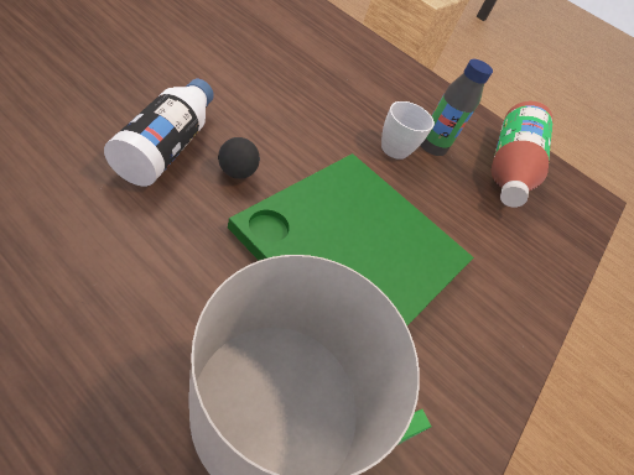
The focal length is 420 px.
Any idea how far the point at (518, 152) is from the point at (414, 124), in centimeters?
13
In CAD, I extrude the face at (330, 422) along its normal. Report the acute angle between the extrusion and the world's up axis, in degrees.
0
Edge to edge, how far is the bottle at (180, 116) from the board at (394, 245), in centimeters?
8
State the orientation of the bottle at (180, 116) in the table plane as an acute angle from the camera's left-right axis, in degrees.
73
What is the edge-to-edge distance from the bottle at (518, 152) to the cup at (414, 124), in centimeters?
10
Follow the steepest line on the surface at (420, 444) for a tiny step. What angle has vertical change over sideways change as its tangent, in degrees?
0
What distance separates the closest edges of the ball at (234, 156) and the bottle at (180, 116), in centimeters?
3
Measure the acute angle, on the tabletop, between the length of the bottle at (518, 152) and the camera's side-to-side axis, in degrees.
65
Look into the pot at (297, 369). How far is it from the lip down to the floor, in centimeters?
10
